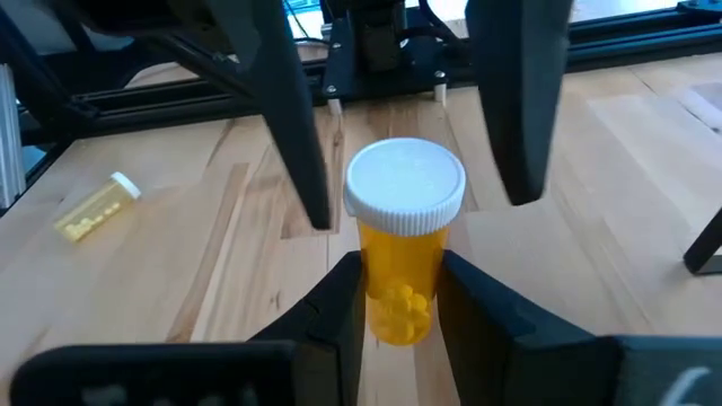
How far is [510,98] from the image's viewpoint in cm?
8.8

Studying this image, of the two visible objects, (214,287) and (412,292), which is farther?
(214,287)

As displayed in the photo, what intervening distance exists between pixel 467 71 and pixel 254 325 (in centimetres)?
30.5

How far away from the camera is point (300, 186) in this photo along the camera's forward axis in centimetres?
10.2

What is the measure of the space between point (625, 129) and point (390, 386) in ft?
0.899

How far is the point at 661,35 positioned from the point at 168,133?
0.521 m

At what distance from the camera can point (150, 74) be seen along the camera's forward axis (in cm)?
51.2

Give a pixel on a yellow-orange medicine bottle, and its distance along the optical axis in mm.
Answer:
[401, 241], 84 mm

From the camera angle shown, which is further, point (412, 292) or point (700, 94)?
point (700, 94)

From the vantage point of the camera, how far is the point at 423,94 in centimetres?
37.6

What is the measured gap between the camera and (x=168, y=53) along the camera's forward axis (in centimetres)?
34.8

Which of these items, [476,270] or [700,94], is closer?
[476,270]

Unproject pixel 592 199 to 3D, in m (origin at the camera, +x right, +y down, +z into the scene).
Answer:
(0.154, -0.003, 0.250)

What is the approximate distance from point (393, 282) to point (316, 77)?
33.0 centimetres

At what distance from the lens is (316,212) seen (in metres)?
0.104

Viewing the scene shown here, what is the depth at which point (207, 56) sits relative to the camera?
35.8cm

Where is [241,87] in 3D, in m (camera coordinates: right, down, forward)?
(-0.130, -0.120, 0.376)

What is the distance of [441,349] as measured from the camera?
19.4 cm
